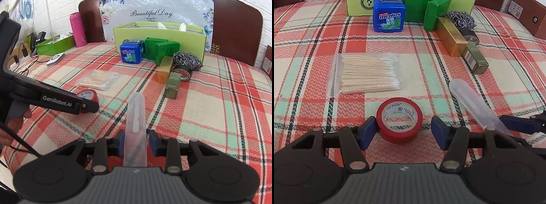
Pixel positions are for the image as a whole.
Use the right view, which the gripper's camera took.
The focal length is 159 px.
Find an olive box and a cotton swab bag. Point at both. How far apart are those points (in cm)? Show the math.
Olive box: pixel (475, 60), depth ≈ 22.7 cm
Cotton swab bag: pixel (368, 75), depth ≈ 20.9 cm
Difference across the image ≈ 16.1 cm
Depth difference = 22.7 - 20.9 = 1.8 cm
Distance = √(difference across the image² + depth difference²) = √(16.1² + 1.8²) = 16.2 cm
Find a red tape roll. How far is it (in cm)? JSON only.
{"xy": [399, 120], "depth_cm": 16.6}
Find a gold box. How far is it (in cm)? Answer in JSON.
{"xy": [451, 38], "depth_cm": 24.6}
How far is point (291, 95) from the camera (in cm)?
17.0
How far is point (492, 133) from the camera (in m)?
0.084
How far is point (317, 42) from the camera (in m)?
0.242
